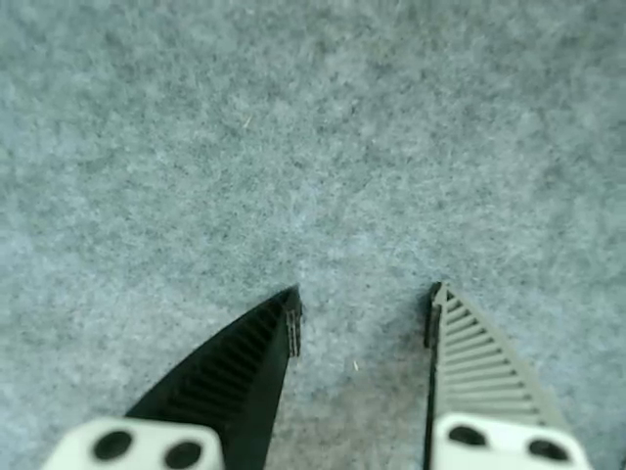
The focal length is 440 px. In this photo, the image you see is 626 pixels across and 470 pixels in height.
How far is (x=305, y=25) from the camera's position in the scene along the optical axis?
130 millimetres

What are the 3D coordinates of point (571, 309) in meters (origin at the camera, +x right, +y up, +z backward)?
(0.089, -0.027, -0.151)

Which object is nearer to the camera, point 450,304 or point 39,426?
point 450,304

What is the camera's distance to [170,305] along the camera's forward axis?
15.2cm

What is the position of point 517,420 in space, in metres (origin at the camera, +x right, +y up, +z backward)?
(0.034, -0.031, -0.073)

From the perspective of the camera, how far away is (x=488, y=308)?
5.92 inches

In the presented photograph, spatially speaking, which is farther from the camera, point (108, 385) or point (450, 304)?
point (108, 385)

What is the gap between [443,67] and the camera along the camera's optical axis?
0.132 m

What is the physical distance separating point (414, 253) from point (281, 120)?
0.061 metres

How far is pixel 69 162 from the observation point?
14.0 centimetres

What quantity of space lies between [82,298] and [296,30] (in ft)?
0.367

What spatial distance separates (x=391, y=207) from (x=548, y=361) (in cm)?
8.0

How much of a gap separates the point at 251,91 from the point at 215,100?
0.011 metres

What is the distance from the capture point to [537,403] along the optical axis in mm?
77

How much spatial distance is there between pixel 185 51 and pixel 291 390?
119 mm

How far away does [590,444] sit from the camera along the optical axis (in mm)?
164

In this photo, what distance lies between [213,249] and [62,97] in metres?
0.065

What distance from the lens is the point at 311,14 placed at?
12.9 cm

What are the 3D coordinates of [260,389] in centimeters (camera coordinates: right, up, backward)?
(-1.1, -3.7, -10.4)

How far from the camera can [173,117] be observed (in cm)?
13.7
